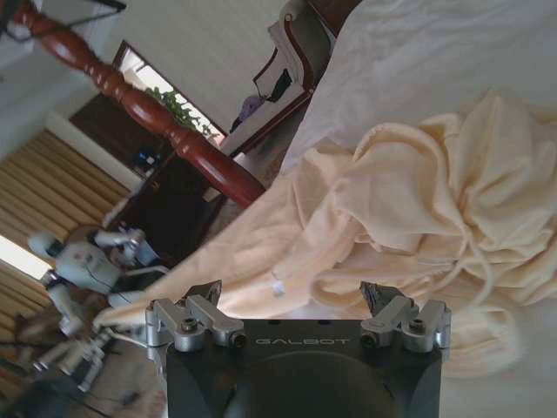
camera to the spot at (282,147) longer than camera to the spot at (452,259)? True or false?
true
What depth does the camera see the spot at (246,16) at? [centimetres]
Along the camera's viewing axis, the spot at (246,16) is 364 cm out.
For this image, determine the depth of the spot at (191,95). [centimetres]
The camera is separated from the spot at (191,95) by 457 cm.
the depth at the spot at (164,270)? [centimetres]
The range from the camera to the spot at (164,270) is 234 cm.
From the camera's point of view, which is nearer: the spot at (529,225) or the spot at (249,111)?
Checking the spot at (529,225) against the spot at (249,111), the one with less depth is the spot at (529,225).
What's the straight distance from the spot at (282,147) over to the spot at (164,270)? [centimetres]
A string stretched from the spot at (282,147) to the spot at (164,270) would measure 184 cm.
